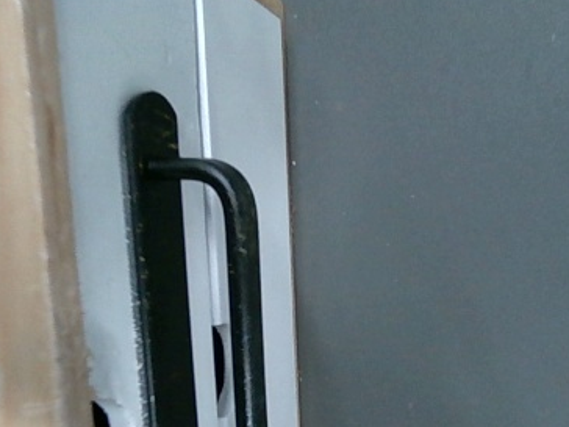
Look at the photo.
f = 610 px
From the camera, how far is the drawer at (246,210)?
I'd estimate 7.4 in.
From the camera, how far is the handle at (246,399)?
I'd estimate 7.6 in.
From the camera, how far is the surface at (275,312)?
I'd estimate 12.6 in.
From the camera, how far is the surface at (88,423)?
I'd estimate 6.4 in.
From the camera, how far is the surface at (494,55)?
I'd estimate 12.4 in.
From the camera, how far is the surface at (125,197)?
I'd estimate 7.3 in.
